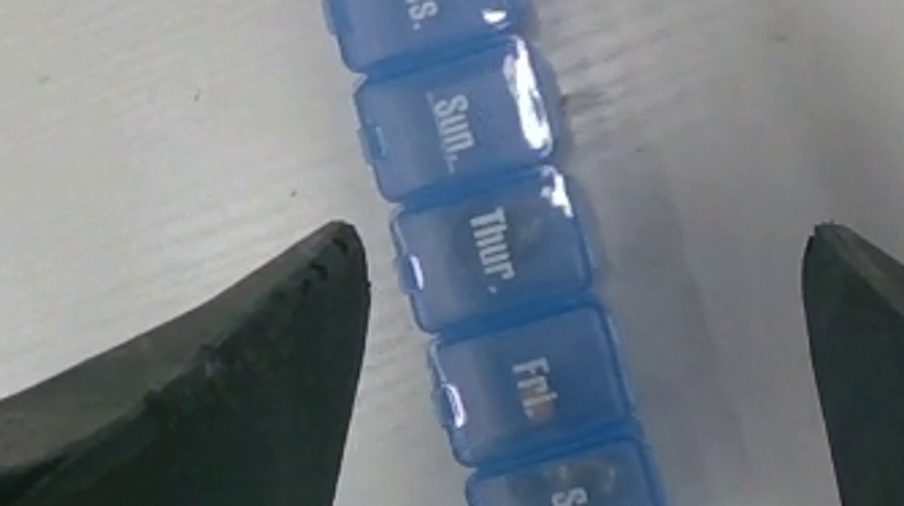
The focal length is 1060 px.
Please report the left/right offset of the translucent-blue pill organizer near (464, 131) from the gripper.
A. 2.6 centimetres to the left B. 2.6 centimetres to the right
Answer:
A. 2.6 centimetres to the left
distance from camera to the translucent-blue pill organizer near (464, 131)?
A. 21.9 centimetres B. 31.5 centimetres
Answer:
A. 21.9 centimetres
